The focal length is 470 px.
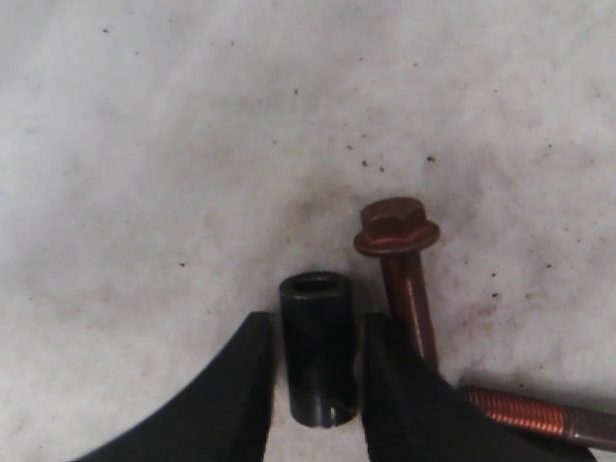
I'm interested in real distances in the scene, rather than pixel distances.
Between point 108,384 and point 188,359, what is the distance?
2.2cm

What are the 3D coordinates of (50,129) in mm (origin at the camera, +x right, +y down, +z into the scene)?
(-61, -19, 112)

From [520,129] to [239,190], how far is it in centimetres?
7.2

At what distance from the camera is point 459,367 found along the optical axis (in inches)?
5.17

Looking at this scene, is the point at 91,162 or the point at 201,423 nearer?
the point at 201,423

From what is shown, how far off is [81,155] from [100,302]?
3.7 centimetres

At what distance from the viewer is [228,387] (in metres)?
0.080

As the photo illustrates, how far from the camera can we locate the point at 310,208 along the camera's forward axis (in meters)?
0.120

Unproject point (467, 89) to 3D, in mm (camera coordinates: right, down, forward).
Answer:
(39, -30, 116)

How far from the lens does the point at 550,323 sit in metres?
0.130

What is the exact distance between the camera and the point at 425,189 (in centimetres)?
12.1

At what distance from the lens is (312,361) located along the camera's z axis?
0.368 feet

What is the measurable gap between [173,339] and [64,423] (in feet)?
0.123

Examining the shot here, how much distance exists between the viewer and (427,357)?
117 mm

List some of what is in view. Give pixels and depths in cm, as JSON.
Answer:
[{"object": "black sleeve", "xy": [318, 362], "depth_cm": 11.2}]

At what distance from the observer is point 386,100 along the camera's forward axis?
0.380 ft

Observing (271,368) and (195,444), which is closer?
(195,444)
